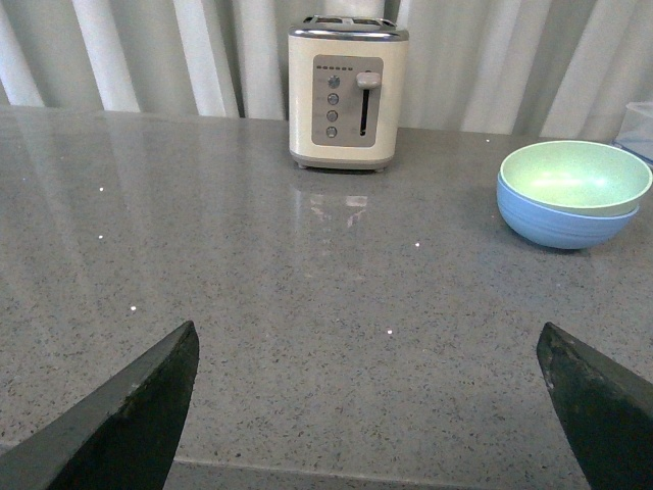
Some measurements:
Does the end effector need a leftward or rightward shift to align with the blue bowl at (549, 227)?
right

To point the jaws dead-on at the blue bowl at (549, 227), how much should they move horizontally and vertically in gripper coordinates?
7.9 inches right / 4.0 inches down

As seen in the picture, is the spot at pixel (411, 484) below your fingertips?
yes

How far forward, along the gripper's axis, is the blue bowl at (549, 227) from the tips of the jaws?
approximately 10.3 inches

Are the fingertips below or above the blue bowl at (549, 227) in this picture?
below

